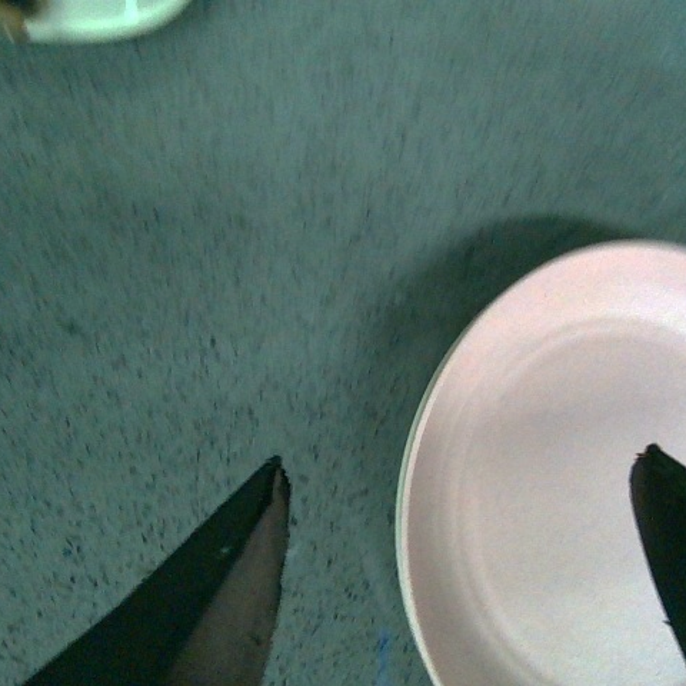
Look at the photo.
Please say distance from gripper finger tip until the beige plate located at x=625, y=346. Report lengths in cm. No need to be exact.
20 centimetres.
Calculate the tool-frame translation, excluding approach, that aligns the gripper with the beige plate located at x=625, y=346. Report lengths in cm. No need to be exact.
Right 10 centimetres; down 7 centimetres.
